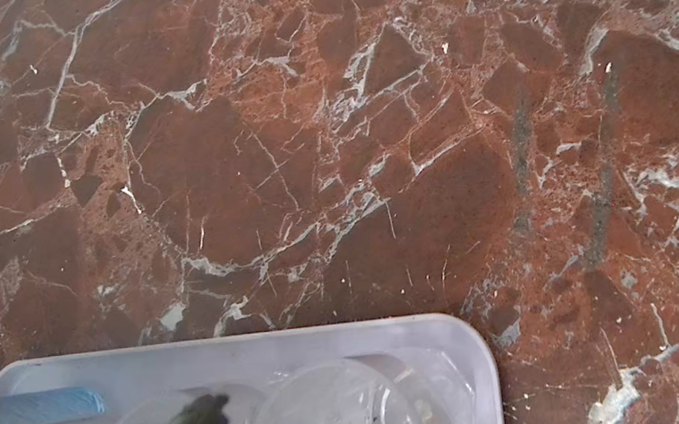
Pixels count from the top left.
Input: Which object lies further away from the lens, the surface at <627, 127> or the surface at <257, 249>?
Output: I think the surface at <257, 249>.
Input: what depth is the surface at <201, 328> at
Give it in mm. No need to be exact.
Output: The surface at <201, 328> sits about 385 mm away.
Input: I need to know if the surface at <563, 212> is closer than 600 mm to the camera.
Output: Yes
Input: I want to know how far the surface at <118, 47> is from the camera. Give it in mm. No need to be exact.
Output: The surface at <118, 47> sits about 456 mm away.
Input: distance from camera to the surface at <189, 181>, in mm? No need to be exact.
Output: Roughly 404 mm.
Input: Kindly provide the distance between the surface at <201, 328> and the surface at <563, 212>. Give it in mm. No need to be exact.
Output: Close to 250 mm.
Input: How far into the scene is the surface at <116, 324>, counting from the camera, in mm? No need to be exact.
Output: Looks like 424 mm.
